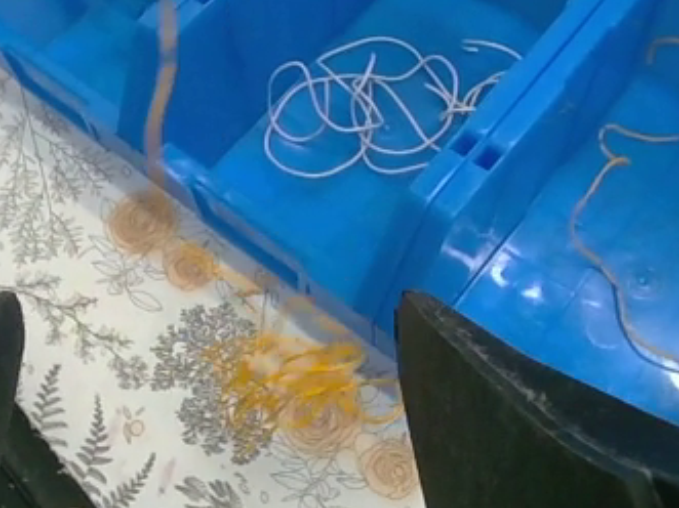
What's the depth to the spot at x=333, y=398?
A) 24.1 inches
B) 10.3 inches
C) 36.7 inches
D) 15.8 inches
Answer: D
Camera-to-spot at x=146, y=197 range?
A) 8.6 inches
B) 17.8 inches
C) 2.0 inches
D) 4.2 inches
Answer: B
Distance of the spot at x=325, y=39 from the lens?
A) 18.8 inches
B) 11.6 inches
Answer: A
